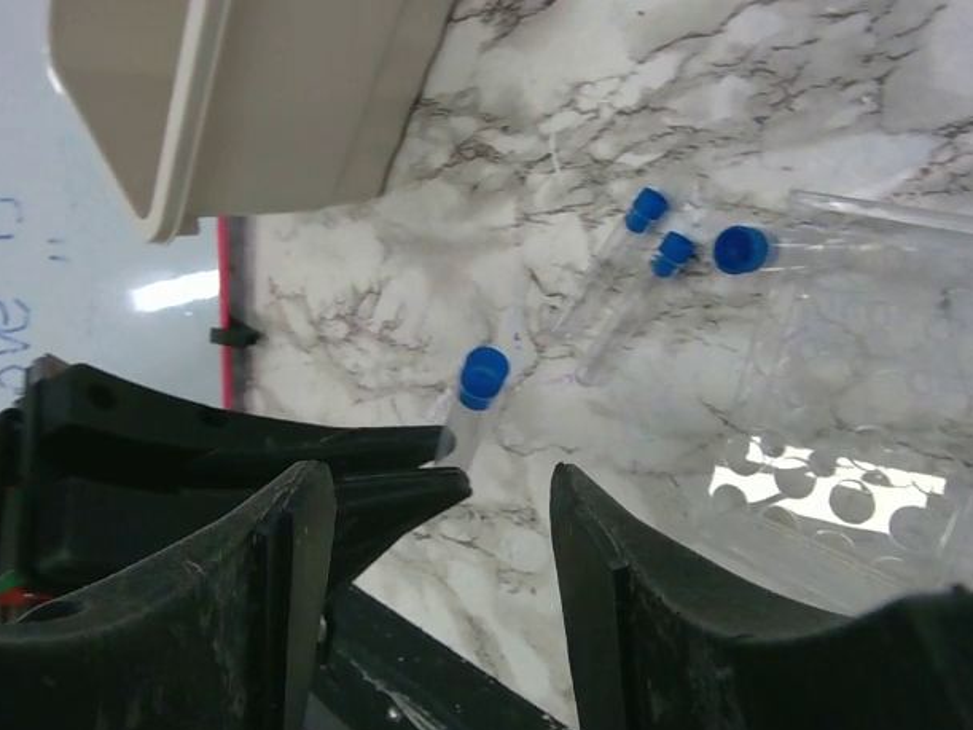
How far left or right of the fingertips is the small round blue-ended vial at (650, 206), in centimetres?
Maybe 8 cm right.
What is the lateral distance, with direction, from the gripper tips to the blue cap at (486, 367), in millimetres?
Looks like 11 mm right.
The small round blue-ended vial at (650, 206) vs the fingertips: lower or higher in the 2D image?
In the 2D image, the small round blue-ended vial at (650, 206) appears higher than the fingertips.
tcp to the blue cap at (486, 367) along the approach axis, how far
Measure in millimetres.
46 mm along the approach axis.
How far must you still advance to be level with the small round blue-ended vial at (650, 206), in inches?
6 in forward.
